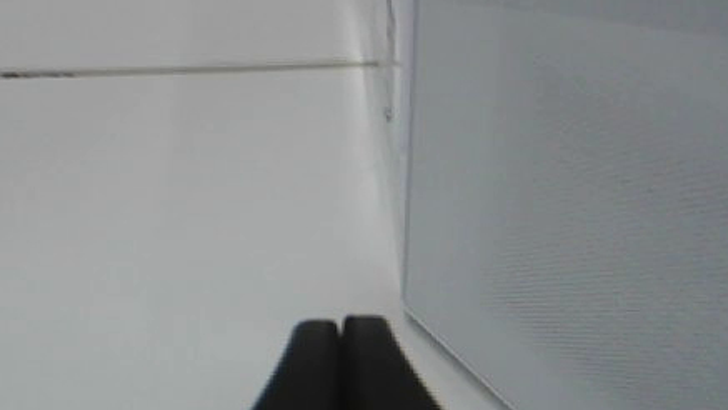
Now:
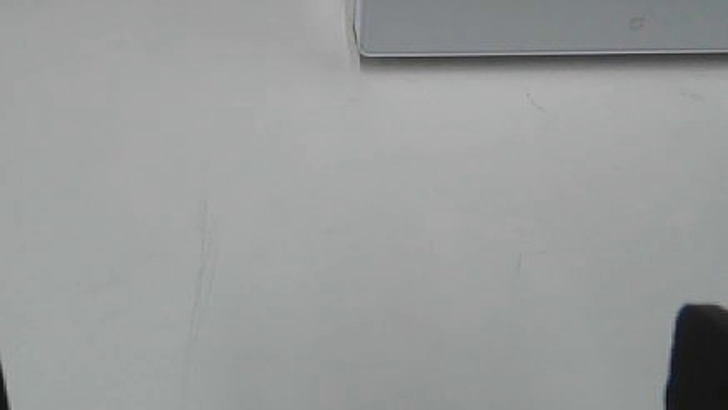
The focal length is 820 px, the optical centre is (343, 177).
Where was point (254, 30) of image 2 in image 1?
[282, 278]
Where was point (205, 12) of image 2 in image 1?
[221, 253]
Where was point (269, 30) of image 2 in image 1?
[301, 278]
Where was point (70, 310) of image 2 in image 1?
out of view
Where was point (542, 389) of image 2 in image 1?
out of view
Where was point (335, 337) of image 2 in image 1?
out of view
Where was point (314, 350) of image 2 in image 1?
out of view
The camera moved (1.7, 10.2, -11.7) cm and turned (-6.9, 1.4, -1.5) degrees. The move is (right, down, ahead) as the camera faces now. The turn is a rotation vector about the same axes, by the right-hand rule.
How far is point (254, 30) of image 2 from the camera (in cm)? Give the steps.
In image 1: (282, 278)
Lens distortion: small
Corrected for the turn = (282, 278) rotated by (6.9, -1.4, 1.5) degrees = (261, 177)
Shift in y = 177 - 30 = 147 px
Pixels from centre = 177 - 177 = 0 px
Depth = (focal length * move down - pixels from centre * move ahead) / shift = (820 * 10.2 - 0 * (-11.7)) / 147 = (8364 - 0) / 147 = 8364 / 147 = 56.9 cm
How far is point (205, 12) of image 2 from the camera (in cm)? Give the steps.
In image 1: (221, 253)
Lens distortion: small
Corrected for the turn = (221, 253) rotated by (6.9, -1.4, 1.5) degrees = (200, 151)
Shift in y = 151 - 12 = 139 px
Pixels from centre = 151 - 177 = -26 px
Depth = (focal length * move down - pixels from centre * move ahead) / shift = (820 * 10.2 - (-26) * (-11.7)) / 139 = (8364 - 304.2) / 139 = 8059.8 / 139 = 58.0 cm
